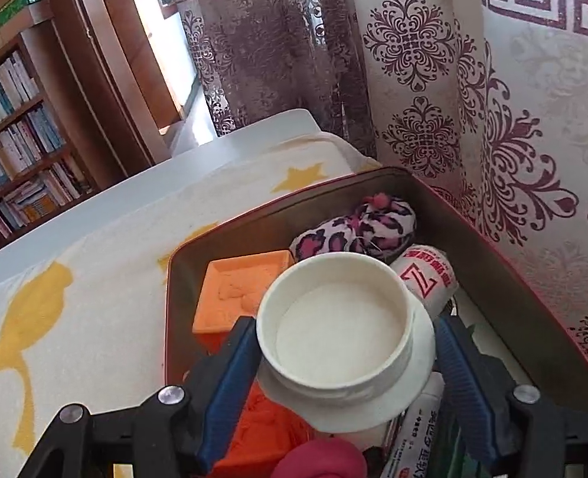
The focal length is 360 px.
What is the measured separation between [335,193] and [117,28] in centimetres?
250.9

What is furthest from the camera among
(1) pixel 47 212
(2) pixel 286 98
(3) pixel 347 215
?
(1) pixel 47 212

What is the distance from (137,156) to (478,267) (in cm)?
161.8

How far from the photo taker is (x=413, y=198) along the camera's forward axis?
0.785 ft

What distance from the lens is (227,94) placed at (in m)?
0.561

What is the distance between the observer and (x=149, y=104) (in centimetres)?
235.0

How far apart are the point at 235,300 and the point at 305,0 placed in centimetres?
43.1

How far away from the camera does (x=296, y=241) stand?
24.1 cm

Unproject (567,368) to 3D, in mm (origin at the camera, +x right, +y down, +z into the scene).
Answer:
(117, 59, 117)

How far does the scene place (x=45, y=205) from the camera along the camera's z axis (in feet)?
4.622

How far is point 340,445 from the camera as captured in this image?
0.121m

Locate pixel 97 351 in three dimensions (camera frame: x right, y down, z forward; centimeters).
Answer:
(-17.9, 9.9, 28.0)

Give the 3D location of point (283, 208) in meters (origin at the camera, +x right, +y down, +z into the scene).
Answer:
(-0.007, -0.021, 0.253)

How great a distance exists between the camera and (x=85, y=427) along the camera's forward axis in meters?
0.063

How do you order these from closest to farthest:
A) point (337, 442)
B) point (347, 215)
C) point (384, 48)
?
point (337, 442) < point (347, 215) < point (384, 48)

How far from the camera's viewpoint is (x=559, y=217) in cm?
16.5

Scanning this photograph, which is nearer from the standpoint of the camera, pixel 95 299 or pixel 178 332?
pixel 178 332

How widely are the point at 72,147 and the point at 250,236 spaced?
4.412 feet

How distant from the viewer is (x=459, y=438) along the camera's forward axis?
11.8cm

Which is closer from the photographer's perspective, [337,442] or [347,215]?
[337,442]

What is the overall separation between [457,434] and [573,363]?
0.059 m

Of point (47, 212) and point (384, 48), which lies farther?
point (47, 212)

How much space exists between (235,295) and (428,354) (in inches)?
4.77
